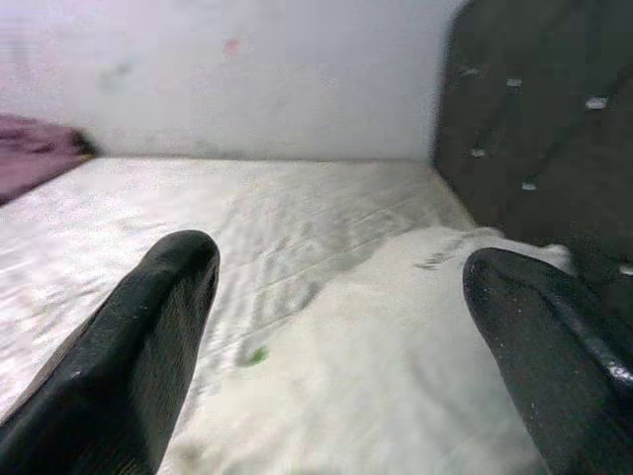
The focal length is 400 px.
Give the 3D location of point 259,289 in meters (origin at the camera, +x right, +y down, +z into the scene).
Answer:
(-0.105, 0.093, 0.707)

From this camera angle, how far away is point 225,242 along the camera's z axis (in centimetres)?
85.7

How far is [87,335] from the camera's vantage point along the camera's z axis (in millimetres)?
62

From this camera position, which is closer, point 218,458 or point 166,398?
point 166,398

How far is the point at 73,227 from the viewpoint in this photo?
93.6cm

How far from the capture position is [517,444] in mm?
304

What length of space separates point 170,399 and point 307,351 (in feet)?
1.012

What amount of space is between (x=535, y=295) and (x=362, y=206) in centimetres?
95.0

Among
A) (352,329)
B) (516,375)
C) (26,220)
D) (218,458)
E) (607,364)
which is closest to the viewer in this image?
(607,364)

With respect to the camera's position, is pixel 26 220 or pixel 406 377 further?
pixel 26 220

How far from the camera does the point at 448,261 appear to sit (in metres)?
0.472

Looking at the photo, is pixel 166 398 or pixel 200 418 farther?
pixel 200 418

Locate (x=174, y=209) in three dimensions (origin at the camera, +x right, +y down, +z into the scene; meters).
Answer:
(-0.366, -0.067, 1.020)

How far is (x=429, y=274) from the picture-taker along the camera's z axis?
0.453 metres

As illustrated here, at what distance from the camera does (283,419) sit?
31.1 centimetres

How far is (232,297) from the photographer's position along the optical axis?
686 mm

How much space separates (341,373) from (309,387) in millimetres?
30

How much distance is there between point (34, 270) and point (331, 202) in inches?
25.71

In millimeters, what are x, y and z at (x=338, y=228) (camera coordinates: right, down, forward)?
(41, -18, 913)

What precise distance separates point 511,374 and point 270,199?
1003 millimetres

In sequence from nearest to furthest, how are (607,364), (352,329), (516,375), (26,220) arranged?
(607,364), (516,375), (352,329), (26,220)

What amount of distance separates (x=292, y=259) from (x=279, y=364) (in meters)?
0.436

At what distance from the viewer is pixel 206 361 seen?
21.88 inches
